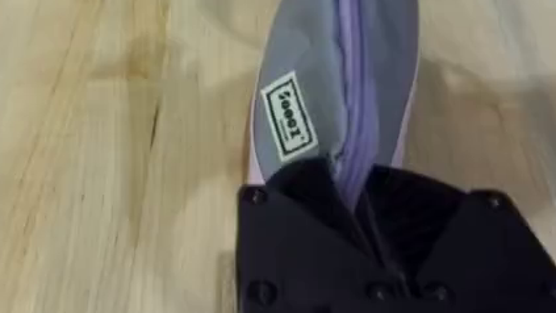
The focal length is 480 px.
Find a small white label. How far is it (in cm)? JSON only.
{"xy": [288, 115], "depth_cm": 20.6}
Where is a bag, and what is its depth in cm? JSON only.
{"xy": [331, 101], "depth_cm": 19.1}
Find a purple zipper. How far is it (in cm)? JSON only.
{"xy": [355, 165], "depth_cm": 18.2}
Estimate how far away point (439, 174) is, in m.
0.273
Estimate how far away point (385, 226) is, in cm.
15.9
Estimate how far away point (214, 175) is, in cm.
27.0
